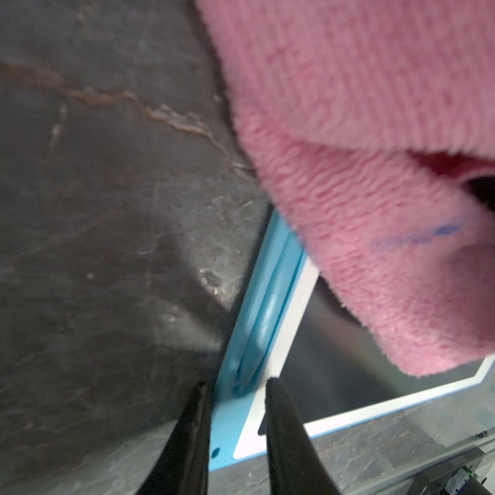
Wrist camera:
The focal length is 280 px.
Does the end effector have to travel left to line up with the pink cloth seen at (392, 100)? (yes/no)
=> no
Give me the range from the camera to the pink cloth. Give it in centimeters. Digits only.
=> 5.0
wrist cam: the pink cloth above or below the jaws' center line, how far
Give it in centimeters.
=> up by 8.7
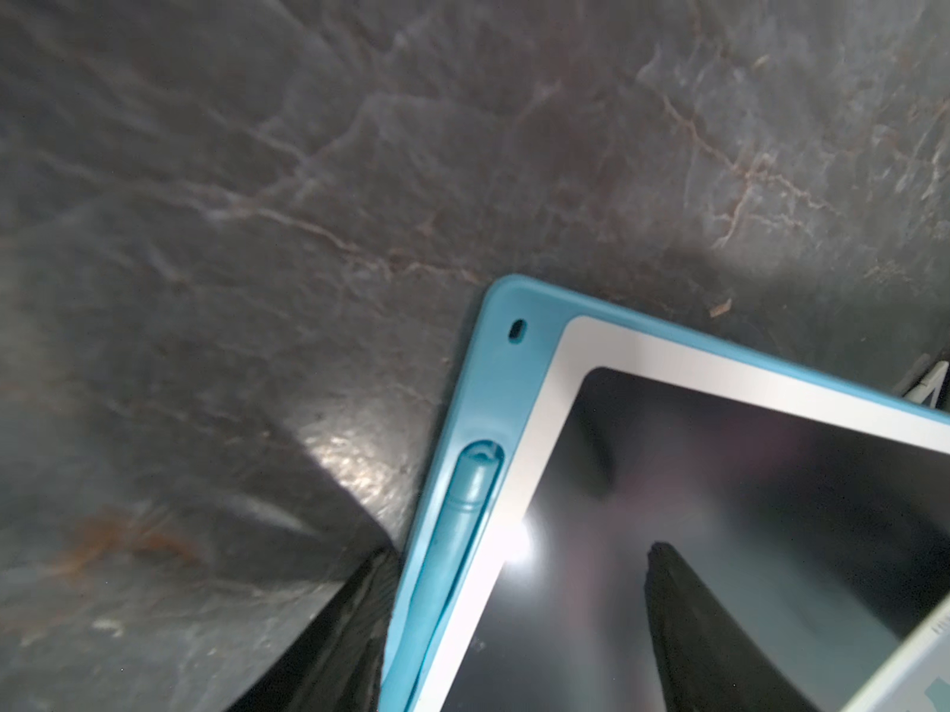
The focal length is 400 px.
Does the end effector have to travel left to line up with the white-framed tablet? (yes/no)
=> no
Give me the range from the camera to the white-framed tablet. Give it in centimeters. Digits only.
=> 8.6
wrist cam: the white-framed tablet above or below the jaws' center line, how far
Give it in centimeters.
=> up by 4.9
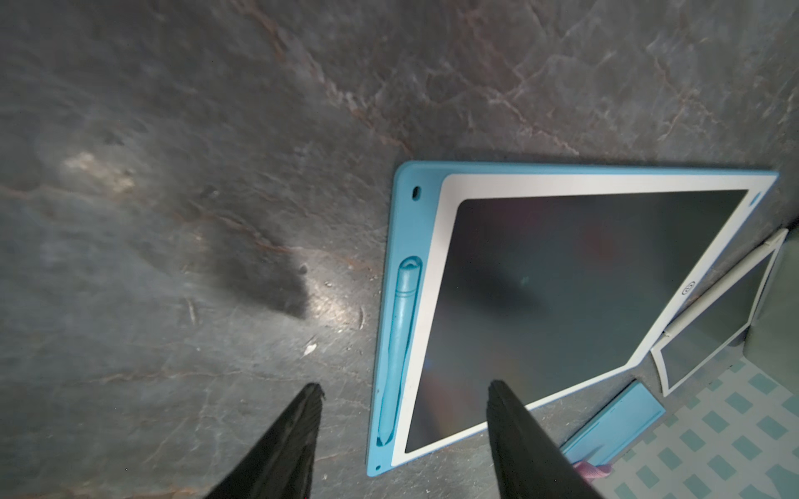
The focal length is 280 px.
Does the end effector have to travel left to line up with the tablet seen at (547, 264)? (yes/no)
=> no
Give me the range from the camera to the tablet seen at (547, 264). Give it in centimeters. Digits only.
=> 14.3
wrist cam: the tablet seen at (547, 264) above or below the jaws' center line, how far
Give it in centimeters.
=> up by 1.5
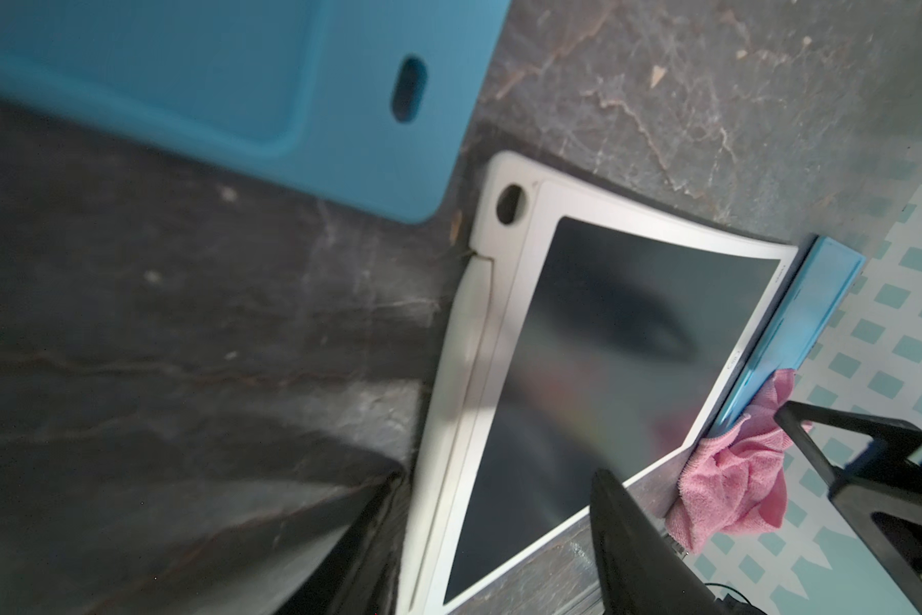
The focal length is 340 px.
Does the end effector have to travel left to line up with the tablet? (yes/no)
=> no
Give me the range from the camera to the pink cloth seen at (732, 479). Give it in centimeters. Digits only.
=> 30.2
wrist cam: the tablet above or below the jaws' center line, how far
Give it in centimeters.
=> up by 4.1
